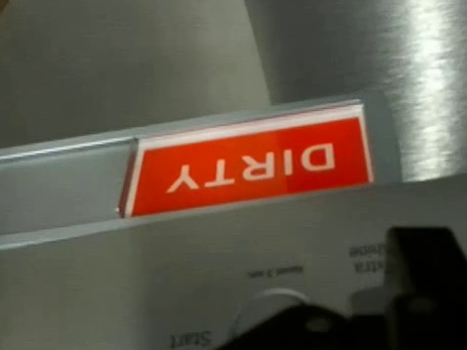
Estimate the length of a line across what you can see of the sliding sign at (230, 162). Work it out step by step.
Actual span ~ 7.8 cm
Opposite edges: (130, 177), (367, 143)
Span in the image = sqrt((367 - 130)**2 + (177 - 143)**2) = 239 px
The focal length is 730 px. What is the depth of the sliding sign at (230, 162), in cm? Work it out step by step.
Distance = focal length * actual span / span in the image = 730 * 7.8 / 239 = 23.8 cm
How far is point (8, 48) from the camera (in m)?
0.336
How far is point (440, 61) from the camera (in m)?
0.272
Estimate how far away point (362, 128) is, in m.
0.240
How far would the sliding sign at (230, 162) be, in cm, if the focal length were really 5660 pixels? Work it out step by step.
Distance = focal length * actual span / span in the image = 5660 * 7.8 / 239 = 184.7 cm
